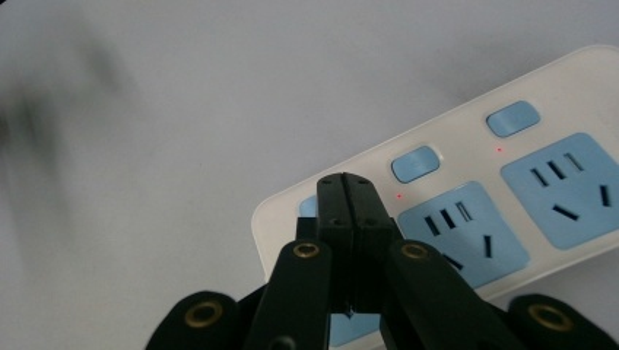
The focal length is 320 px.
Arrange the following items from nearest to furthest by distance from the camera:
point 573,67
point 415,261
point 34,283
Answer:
point 415,261 → point 573,67 → point 34,283

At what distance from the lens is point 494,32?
17.1cm

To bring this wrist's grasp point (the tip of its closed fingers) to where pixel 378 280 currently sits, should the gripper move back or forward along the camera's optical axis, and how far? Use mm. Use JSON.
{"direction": "back", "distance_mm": 39}

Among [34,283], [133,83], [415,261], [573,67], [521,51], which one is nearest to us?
[415,261]

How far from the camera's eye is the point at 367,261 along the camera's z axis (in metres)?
0.073

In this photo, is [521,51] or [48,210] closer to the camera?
[521,51]

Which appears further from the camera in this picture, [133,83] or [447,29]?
[133,83]

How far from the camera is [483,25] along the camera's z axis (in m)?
0.175

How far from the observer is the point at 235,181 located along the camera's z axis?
183 millimetres

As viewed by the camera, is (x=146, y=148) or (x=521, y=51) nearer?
(x=521, y=51)

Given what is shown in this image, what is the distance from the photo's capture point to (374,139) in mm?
168

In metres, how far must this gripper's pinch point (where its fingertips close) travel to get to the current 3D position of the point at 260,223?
0.042

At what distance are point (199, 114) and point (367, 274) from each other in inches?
6.82

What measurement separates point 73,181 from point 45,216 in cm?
2.9

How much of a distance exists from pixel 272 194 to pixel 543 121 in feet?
0.414

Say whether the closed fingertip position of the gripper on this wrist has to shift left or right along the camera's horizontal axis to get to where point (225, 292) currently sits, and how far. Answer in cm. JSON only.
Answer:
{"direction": "left", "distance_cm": 5.1}

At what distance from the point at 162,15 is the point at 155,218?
6.94 inches

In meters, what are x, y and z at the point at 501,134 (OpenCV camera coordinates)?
(0.075, -0.016, 0.123)

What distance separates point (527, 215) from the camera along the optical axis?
0.111 metres

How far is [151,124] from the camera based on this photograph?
0.720 ft

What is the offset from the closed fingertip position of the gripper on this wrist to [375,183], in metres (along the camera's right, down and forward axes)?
(0.019, -0.003, 0.018)

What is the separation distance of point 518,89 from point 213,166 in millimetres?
159

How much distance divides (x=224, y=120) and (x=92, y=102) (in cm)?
12.5

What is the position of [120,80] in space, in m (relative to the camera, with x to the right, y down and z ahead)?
(-0.147, -0.073, 0.247)

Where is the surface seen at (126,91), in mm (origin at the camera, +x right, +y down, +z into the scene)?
(-139, -64, 240)

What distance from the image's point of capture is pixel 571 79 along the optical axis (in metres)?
0.124

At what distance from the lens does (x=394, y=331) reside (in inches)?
2.49
